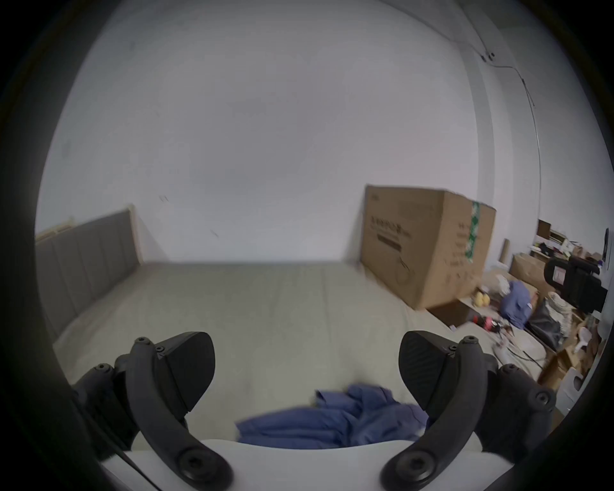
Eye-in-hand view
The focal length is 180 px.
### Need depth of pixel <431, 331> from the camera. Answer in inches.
Maybe 20.3 inches.

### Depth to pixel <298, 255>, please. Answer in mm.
It's 1125 millimeters away.

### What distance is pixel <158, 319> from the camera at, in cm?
About 47.7 centimeters.

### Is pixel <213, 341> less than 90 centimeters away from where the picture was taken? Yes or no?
Yes.

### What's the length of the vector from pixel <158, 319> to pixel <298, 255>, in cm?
Just about 83.8 centimeters.

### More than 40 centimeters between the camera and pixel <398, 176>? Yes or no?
Yes.

